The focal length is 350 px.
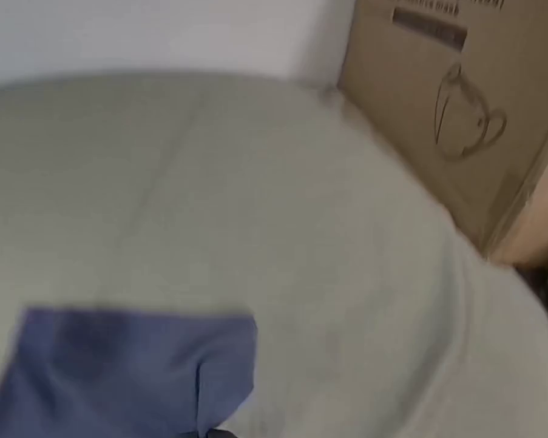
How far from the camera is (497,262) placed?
14.68 inches

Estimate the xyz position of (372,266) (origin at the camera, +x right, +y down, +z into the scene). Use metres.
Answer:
(0.090, 0.040, 0.307)

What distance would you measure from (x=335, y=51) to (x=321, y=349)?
2.509 feet

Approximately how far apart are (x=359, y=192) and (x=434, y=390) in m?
0.245

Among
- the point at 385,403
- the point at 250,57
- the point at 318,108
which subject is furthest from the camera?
the point at 250,57

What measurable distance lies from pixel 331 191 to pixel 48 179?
0.315 meters

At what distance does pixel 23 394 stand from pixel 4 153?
1.158 ft

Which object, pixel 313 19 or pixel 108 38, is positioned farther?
pixel 313 19

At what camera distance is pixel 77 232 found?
0.870ft

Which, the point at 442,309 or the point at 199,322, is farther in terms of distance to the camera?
the point at 442,309

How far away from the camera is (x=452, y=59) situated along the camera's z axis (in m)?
0.436

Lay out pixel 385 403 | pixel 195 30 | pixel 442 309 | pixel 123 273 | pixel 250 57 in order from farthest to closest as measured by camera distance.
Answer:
1. pixel 250 57
2. pixel 195 30
3. pixel 442 309
4. pixel 123 273
5. pixel 385 403

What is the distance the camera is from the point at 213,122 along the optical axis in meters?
0.493

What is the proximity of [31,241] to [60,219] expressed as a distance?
0.116 feet

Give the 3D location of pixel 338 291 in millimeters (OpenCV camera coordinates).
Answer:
(53, 57, 273)

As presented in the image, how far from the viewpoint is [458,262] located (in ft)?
1.140

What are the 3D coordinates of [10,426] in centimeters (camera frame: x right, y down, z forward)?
(-14.4, 11.0, 12.6)

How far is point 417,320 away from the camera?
0.266 metres

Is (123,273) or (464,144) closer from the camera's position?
(123,273)

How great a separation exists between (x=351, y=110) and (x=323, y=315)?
0.537 metres

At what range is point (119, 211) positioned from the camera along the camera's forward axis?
297 millimetres

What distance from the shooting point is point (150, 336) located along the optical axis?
19.5cm

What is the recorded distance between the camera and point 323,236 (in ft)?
1.066
